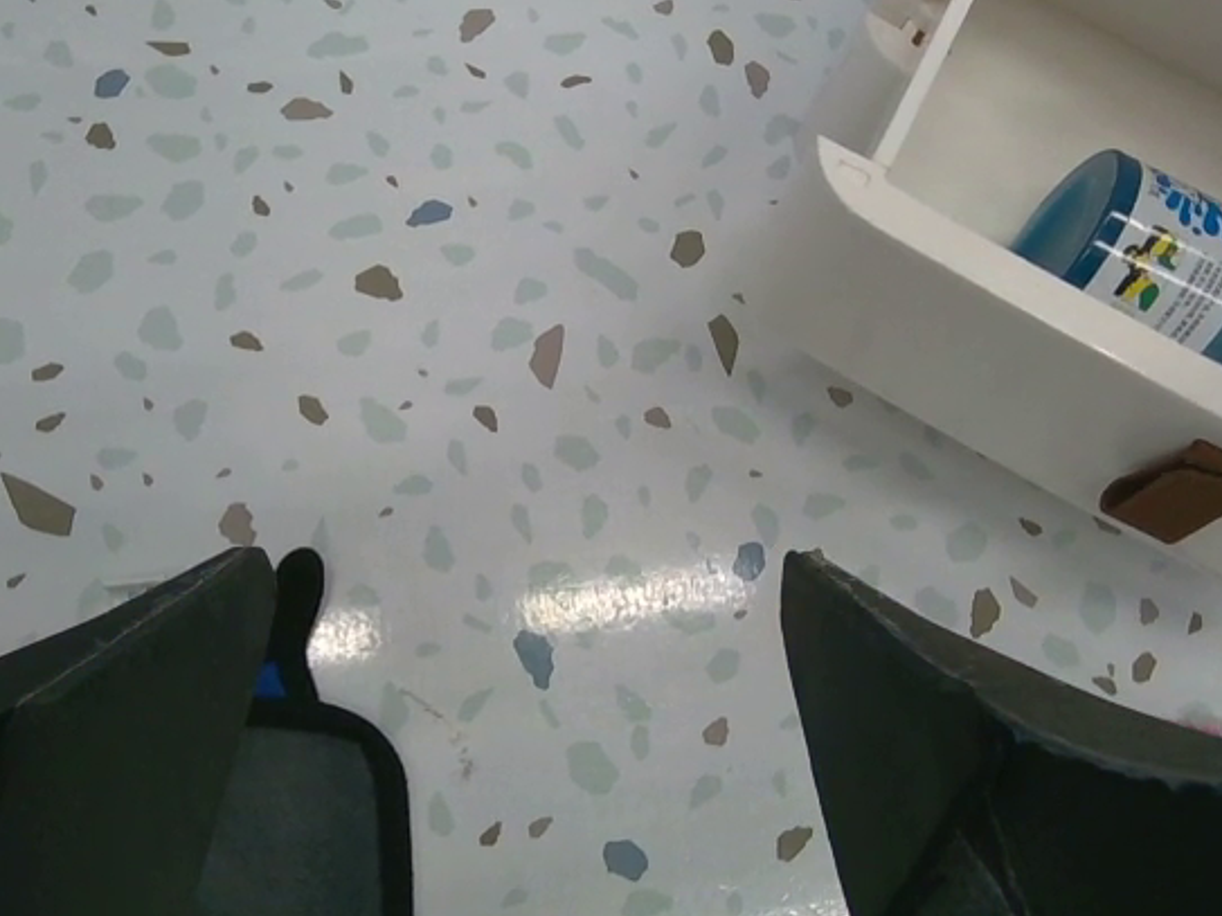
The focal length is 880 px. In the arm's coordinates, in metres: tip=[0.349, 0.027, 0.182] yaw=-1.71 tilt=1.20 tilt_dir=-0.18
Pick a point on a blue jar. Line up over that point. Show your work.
Blue jar: pixel (1160, 250)
Where the gripper would land: (492, 665)
Gap right in the image ≈ 0.167 m
Gap up in the image ≈ 0.093 m
Image right, in the arm's axes = (cos(yaw), sin(yaw)) = (cos(-1.71), sin(-1.71)) = (-0.139, -0.990)
Image up, in the arm's axes = (-sin(yaw), cos(yaw)) = (0.990, -0.139)
Move = gap right × image right + gap up × image up = 0.167 × (-0.139, -0.990) + 0.093 × (0.990, -0.139) = (0.069, -0.178) m
Goal = tip + move = (0.349, 0.027) + (0.069, -0.178) = (0.418, -0.151) m
Length of the move = √(0.069² + (-0.178)²) = 0.191 m
Lined up before moving (within 0.02 m)? 0.191 ≥ 0.02, so no
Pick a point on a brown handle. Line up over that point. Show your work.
Brown handle: pixel (1171, 498)
Where the gripper would land: (492, 665)
Gap right in the image ≈ 0.177 m
Gap up in the image ≈ 0.034 m
Image right, in the arm's axes = (cos(yaw), sin(yaw)) = (cos(-1.71), sin(-1.71)) = (-0.139, -0.990)
Image up, in the arm's axes = (-sin(yaw), cos(yaw)) = (0.990, -0.139)
Move = gap right × image right + gap up × image up = 0.177 × (-0.139, -0.990) + 0.034 × (0.990, -0.139) = (0.009, -0.180) m
Goal = tip + move = (0.349, 0.027) + (0.009, -0.180) = (0.358, -0.153) m
Length of the move = √(0.009² + (-0.180)²) = 0.180 m
Lined up before moving (within 0.02 m)? 0.180 ≥ 0.02, so no
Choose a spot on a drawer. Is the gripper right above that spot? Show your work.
Drawer: pixel (1056, 23)
Where the gripper would land: (492, 665)
Gap right in the image ≈ 0.199 m
Gap up in the image ≈ 0.225 m
Image right, in the arm's axes = (cos(yaw), sin(yaw)) = (cos(-1.71), sin(-1.71)) = (-0.139, -0.990)
Image up, in the arm's axes = (-sin(yaw), cos(yaw)) = (0.990, -0.139)
Move = gap right × image right + gap up × image up = 0.199 × (-0.139, -0.990) + 0.225 × (0.990, -0.139) = (0.195, -0.228) m
Goal = tip + move = (0.349, 0.027) + (0.195, -0.228) = (0.544, -0.201) m
Length of the move = √(0.195² + (-0.228)²) = 0.300 m
Lined up (within 0.02 m)? 0.300 ≥ 0.02, so no
